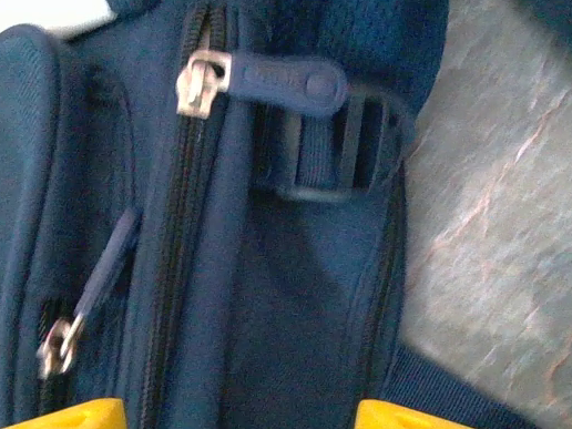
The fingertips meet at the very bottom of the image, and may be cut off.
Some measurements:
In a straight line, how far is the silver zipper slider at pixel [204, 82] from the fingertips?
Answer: 3.1 in
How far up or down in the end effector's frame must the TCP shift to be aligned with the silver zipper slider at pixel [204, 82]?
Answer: up: 2.5 in
